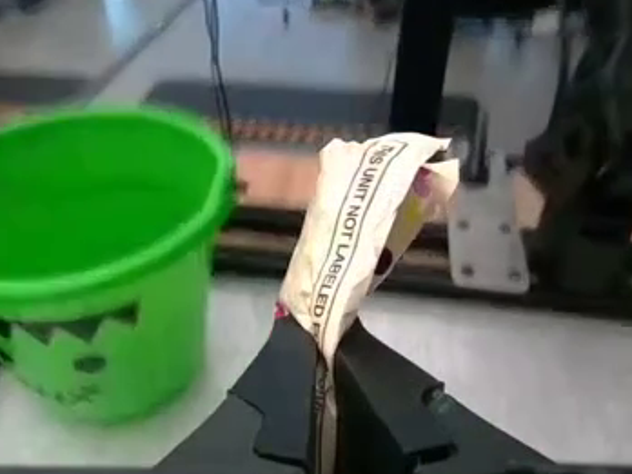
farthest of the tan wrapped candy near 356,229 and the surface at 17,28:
surface at 17,28
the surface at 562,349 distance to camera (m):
0.378
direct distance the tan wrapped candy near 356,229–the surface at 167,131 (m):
0.268
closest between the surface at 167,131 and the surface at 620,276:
surface at 167,131
